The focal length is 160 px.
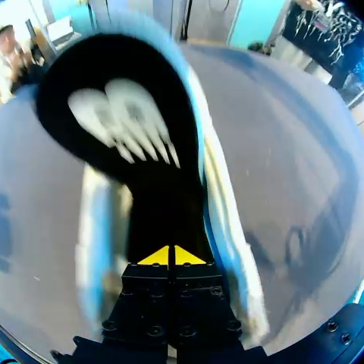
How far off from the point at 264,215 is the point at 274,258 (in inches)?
2.22

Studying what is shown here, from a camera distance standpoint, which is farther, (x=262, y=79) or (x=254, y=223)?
(x=262, y=79)

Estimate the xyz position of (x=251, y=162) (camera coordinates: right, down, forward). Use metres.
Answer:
(0.085, -0.024, 0.183)

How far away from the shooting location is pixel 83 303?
0.117m

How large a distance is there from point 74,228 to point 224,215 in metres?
0.158

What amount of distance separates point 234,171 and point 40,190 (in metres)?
0.245

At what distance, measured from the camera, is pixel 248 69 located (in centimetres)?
24.5

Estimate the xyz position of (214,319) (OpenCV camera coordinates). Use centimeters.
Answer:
(1.4, 5.4, 4.5)

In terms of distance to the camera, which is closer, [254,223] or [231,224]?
[231,224]

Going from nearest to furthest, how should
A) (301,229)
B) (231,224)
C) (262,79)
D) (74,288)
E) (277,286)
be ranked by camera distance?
(231,224), (74,288), (277,286), (301,229), (262,79)

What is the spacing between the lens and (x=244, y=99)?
21.4cm

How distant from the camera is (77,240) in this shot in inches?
5.47

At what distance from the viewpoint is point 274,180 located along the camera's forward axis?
0.590ft

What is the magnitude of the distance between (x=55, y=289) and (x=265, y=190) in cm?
28.8

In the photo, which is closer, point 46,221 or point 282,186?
point 46,221

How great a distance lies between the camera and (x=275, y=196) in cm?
17.4

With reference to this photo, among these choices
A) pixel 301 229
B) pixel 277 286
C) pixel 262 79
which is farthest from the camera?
pixel 262 79

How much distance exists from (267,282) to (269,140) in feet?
0.610

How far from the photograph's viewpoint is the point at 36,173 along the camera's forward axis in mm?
151

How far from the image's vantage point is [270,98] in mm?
225

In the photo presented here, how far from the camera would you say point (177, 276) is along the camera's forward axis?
69mm

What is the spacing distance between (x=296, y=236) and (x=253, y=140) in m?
0.139

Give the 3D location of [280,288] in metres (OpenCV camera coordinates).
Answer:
(0.127, 0.133, 0.141)
